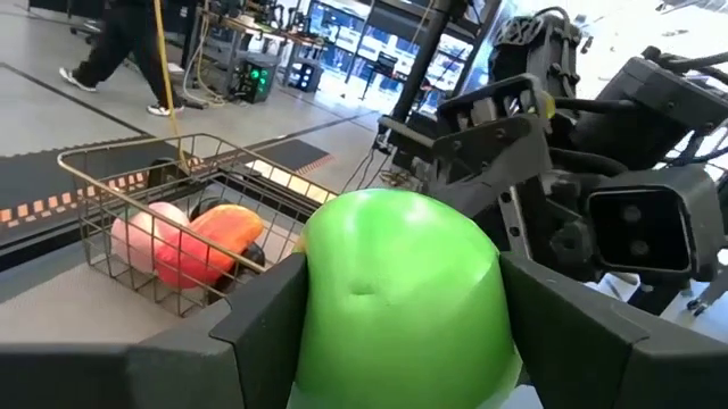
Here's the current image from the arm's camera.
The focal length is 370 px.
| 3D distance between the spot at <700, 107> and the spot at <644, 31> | 5.20 metres |
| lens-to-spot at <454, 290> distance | 0.09 metres |
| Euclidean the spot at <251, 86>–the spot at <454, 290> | 5.08 metres |
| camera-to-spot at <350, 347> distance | 0.08 metres |
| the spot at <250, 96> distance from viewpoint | 4.73 metres |
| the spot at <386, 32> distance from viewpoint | 5.44 metres |
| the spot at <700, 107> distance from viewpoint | 0.21 metres |
